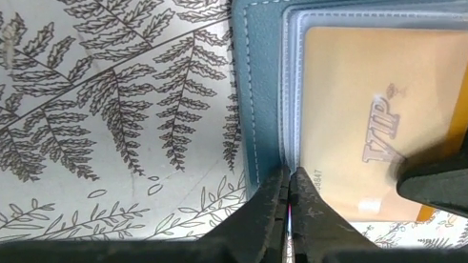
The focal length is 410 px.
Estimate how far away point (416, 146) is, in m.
0.146
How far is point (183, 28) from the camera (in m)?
0.108
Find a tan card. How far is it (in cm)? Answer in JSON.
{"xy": [391, 79], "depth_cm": 13.0}
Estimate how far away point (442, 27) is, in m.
0.128
